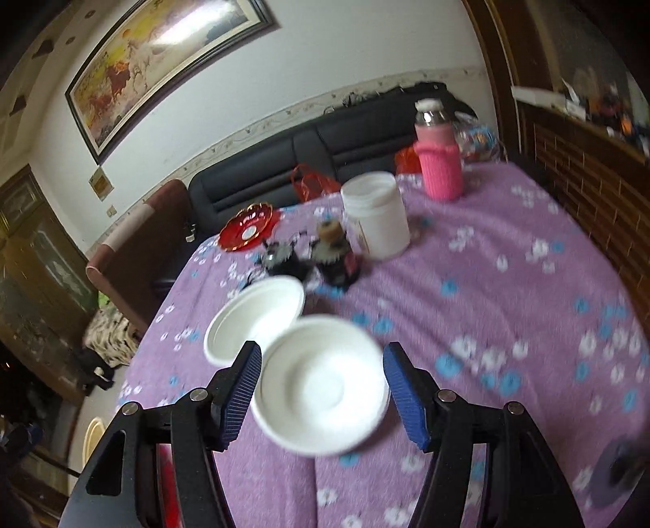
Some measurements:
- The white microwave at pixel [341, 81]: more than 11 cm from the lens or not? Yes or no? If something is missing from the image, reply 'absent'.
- absent
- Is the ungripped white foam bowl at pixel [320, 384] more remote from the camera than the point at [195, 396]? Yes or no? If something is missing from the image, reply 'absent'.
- Yes
